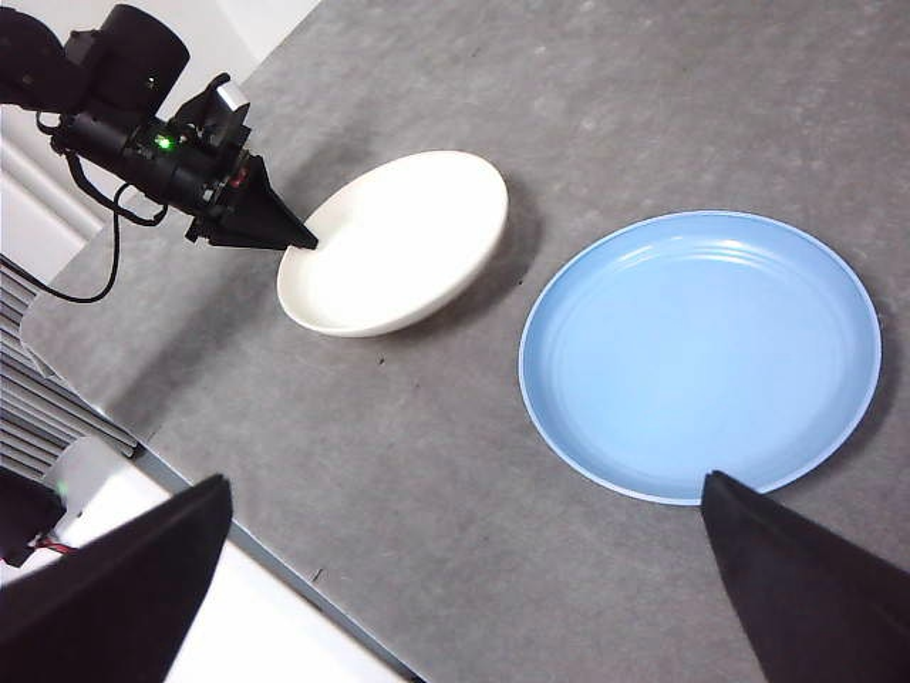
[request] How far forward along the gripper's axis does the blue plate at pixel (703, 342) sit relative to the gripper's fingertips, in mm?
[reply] 261 mm
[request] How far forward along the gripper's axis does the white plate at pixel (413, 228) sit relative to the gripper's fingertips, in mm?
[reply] 432 mm
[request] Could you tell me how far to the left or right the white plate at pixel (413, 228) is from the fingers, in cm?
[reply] left by 4.5 cm
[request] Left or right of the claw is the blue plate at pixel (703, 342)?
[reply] right
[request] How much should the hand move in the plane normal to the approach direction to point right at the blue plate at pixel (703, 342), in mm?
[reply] right by 144 mm and down by 72 mm
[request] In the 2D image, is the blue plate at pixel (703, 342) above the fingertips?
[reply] yes
